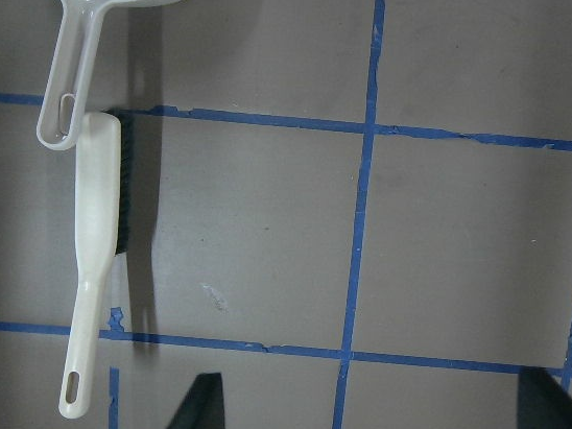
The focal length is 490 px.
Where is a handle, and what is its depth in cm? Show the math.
Pixel: (63, 108)
Endpoints: (56, 149), (84, 0)
Size in the image = √((84 - 56)² + (149 - 0)²) = 152 px
Physical size ≈ 12.7 cm
Distance = focal length × physical size / size in the image = 490 × 12.7 / 152 = 40.9 cm
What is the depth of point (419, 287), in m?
0.51
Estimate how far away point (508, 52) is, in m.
0.47
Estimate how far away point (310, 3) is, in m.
0.46
